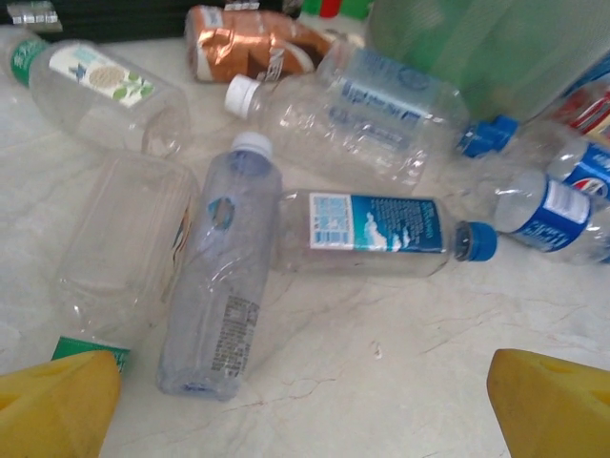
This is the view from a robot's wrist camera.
Operator: Along the horizontal axis of the image, is the blue-labelled bottle near 372,234 left or right of the copper-brown bottle near 249,52?
Robot: Right
Operator: Relative to where the copper-brown bottle near 249,52 is in the frame, is the blue-labelled bottle near 372,234 up or down?
Robot: Down
Operator: If the gripper travels 0.07 m the way it's pointing, do its fingertips stop short of the point level with the blue-labelled bottle near 372,234?
Robot: Yes
